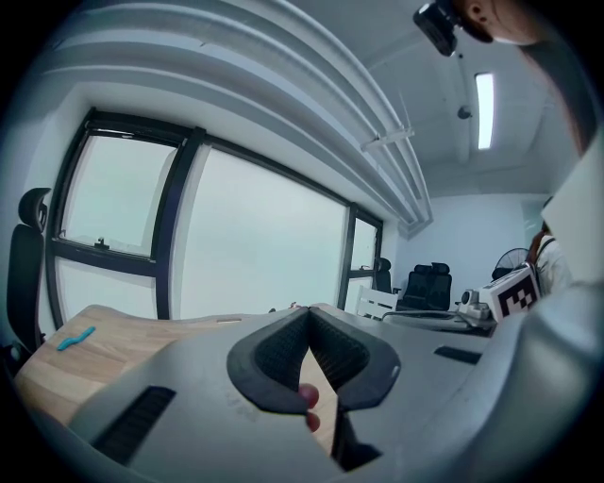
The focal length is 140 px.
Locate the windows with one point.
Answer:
[263, 245]

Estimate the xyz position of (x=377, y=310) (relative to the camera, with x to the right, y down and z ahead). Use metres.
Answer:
(0.643, 0.624, 1.087)

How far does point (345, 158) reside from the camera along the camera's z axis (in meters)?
1.187

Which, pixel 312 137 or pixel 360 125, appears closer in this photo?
pixel 360 125

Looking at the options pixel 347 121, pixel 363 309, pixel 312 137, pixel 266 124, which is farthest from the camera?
pixel 363 309

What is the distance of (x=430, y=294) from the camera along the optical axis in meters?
1.699

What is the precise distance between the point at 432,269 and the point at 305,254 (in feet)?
6.581

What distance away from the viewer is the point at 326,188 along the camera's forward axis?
142.5 centimetres

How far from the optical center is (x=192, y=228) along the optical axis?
786 mm

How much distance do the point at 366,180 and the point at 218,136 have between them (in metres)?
1.447

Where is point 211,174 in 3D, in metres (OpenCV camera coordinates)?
(-0.634, -0.449, 0.842)

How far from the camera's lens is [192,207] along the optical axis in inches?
30.78

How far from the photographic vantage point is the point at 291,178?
47.55 inches

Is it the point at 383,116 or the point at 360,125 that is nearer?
the point at 383,116

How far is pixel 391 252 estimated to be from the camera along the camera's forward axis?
2041 mm

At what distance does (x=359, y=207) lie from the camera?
5.825 feet

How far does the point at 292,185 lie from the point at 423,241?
279.4cm

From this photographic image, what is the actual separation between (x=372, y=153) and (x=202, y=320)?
5.253ft
